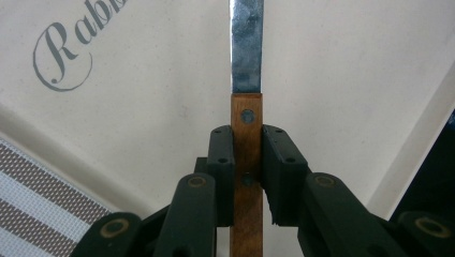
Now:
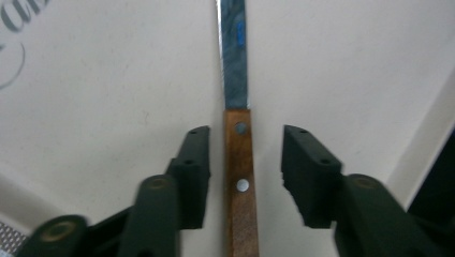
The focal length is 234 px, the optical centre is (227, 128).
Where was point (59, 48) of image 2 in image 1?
[117, 56]
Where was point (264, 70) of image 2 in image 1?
[281, 71]
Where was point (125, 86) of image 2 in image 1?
[168, 85]
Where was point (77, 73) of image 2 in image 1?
[131, 75]
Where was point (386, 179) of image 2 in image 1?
[388, 166]
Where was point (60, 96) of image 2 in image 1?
[118, 94]
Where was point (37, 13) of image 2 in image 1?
[101, 28]
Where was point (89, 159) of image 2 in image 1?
[140, 144]
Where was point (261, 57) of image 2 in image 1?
[278, 60]
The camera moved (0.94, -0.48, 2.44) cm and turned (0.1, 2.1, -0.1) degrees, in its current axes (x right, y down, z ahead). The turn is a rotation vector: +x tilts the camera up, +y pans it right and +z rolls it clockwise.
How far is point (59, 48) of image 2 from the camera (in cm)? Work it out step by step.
Match in image 1: (117, 56)
Lens distortion: small
Corrected for the turn = (117, 56) rotated by (-0.1, -2.1, 0.1) degrees = (107, 55)
Shift in x = 107 - 59 = 48 px
Pixels from centre = 107 - 227 = -120 px
Depth = (focal length * move right - pixels from centre * move ahead) / shift = (234 * 0.94 - (-120) * 2.44) / 48 = (219.96 - (-292.8)) / 48 = 512.76 / 48 = 10.7 cm
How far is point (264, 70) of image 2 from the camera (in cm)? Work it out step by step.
Match in image 1: (281, 71)
Lens distortion: small
Corrected for the turn = (281, 71) rotated by (-0.1, -2.1, 0.1) degrees = (272, 72)
Shift in x = 272 - 264 = 8 px, too small to triangulate
Depth by eye ≈ 12.8 cm
